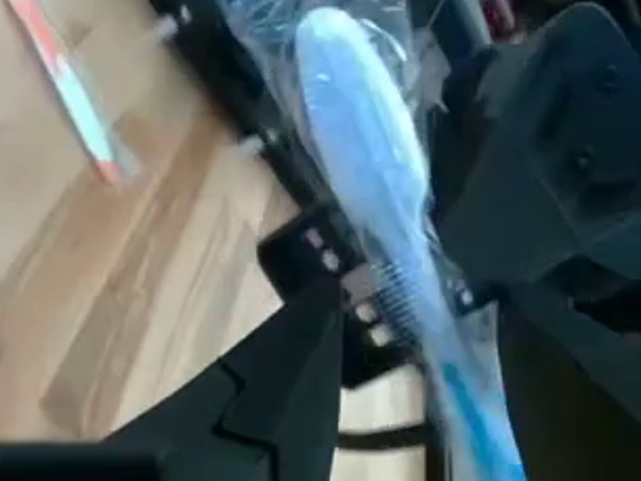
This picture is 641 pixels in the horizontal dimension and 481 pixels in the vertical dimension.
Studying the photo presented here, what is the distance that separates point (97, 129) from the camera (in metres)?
0.38

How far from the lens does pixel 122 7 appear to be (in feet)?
1.45

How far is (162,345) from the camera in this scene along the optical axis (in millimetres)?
365

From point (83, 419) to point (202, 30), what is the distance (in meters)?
0.28

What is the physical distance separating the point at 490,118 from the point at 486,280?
35 mm

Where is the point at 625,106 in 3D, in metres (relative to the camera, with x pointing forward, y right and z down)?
(0.139, 0.064, -0.028)

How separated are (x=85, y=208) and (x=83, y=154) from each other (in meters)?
0.03

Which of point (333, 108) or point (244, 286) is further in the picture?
point (244, 286)

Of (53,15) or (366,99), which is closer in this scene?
(366,99)

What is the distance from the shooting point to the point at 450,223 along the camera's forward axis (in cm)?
11.3

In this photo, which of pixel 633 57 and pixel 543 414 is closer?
pixel 543 414

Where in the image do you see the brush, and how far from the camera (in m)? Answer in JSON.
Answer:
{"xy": [396, 251], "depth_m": 0.101}

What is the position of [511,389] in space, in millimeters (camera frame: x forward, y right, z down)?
(96, 27, 21)

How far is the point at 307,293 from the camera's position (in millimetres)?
100

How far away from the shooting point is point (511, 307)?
0.10 metres

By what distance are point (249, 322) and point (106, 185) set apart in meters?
0.13

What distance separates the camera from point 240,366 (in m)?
0.07

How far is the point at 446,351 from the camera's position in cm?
10.4
